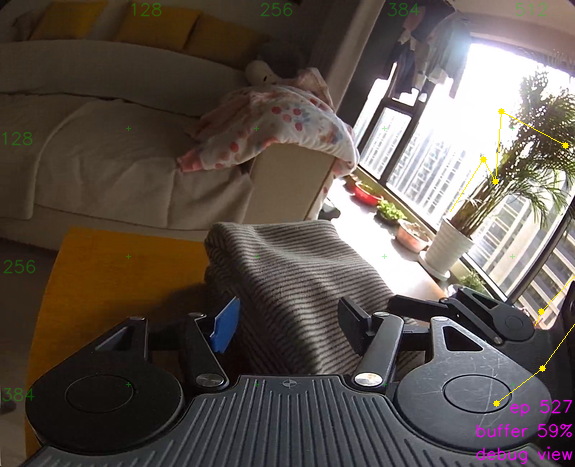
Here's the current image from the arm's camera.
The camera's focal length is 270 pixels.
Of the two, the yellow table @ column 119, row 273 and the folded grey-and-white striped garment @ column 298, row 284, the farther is the yellow table.
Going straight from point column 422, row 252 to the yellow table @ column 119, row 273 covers 2207 mm.
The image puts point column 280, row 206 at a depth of 816 mm.
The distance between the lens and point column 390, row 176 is 2958 mm.
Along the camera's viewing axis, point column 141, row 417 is 44 mm out.
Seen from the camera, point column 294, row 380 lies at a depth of 61 mm.
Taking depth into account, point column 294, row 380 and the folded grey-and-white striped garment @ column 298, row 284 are 107 mm apart.
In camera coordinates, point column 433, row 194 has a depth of 2426 mm.
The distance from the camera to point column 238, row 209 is 748 mm.
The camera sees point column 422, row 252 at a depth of 2024 mm.
